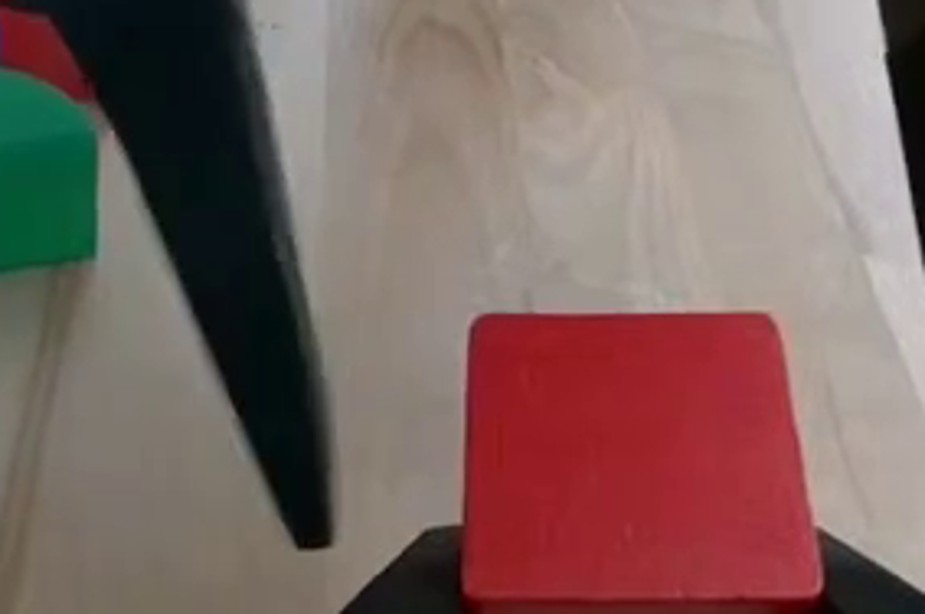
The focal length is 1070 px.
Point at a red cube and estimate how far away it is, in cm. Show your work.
Location: (642, 543)
Edge pixels: (465, 511), (808, 511)
Size in the image = 808 - 465 = 343 px
Real size ~ 3.0 cm
Depth = focal length * real size / size in the image = 1070 * 3.0 / 343 = 9.4 cm
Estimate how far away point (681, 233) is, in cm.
26.2
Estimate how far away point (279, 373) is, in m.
0.097
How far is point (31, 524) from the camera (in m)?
0.164
